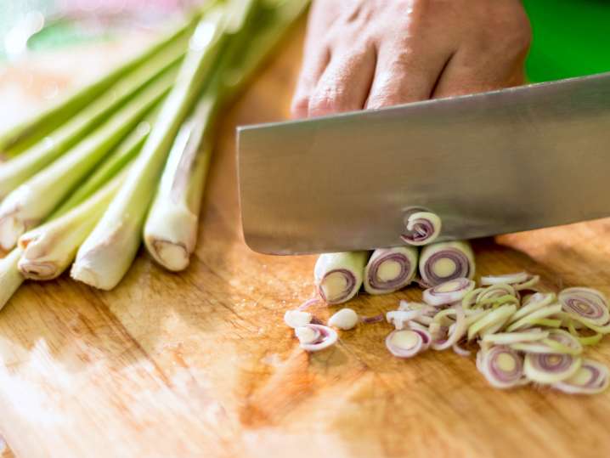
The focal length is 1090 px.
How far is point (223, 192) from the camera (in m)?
0.391
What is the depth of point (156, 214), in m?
0.353
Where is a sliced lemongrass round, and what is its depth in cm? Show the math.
Location: (516, 336)
Endpoints: (482, 340), (548, 333)
Span in the image = √((548 − 482)² + (340 − 333)²) = 66 px
Physical span ≈ 1.8 cm
Depth = focal length × physical span / span in the image = 1090 × 1.8 / 66 = 29.7 cm
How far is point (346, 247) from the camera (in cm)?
32.5
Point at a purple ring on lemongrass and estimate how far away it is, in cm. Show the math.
Location: (550, 367)
Endpoints: (523, 368), (579, 365)
Span in the image = √((579 − 523)² + (368 − 365)²) = 56 px
Physical span ≈ 1.5 cm
Depth = focal length × physical span / span in the image = 1090 × 1.5 / 56 = 29.2 cm
